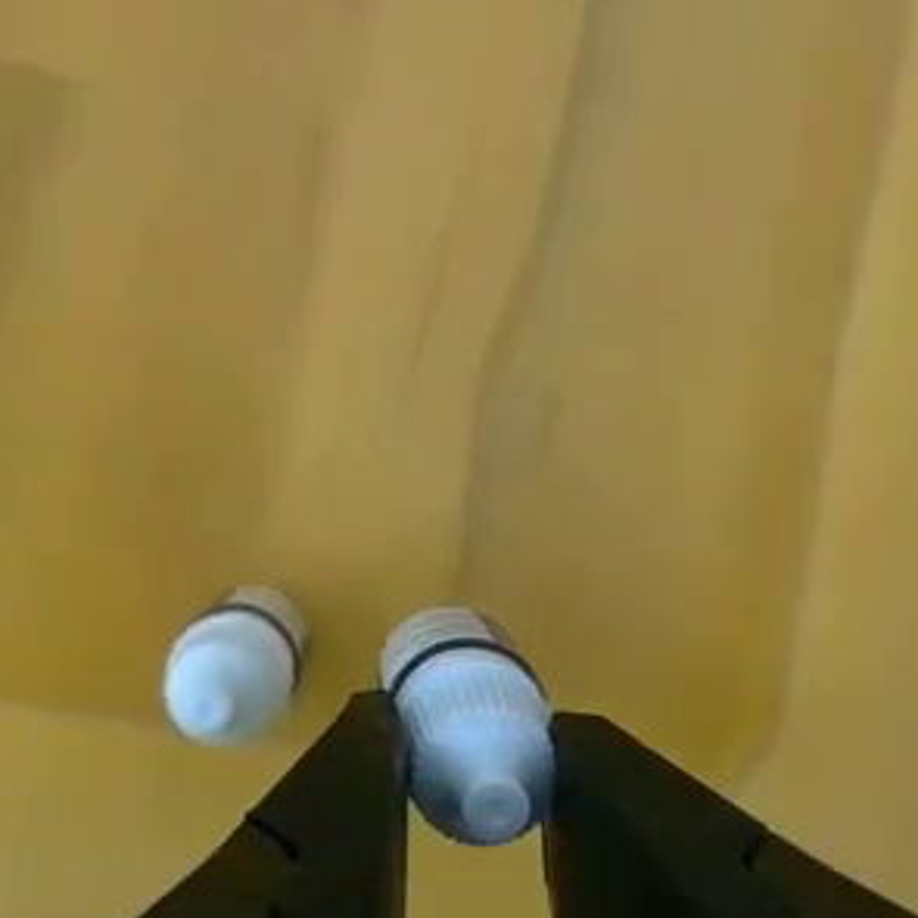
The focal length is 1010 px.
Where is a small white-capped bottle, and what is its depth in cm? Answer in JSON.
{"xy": [238, 651], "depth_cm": 13.8}
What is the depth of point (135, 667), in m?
0.176
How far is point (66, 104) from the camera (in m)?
0.169
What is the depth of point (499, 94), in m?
0.169
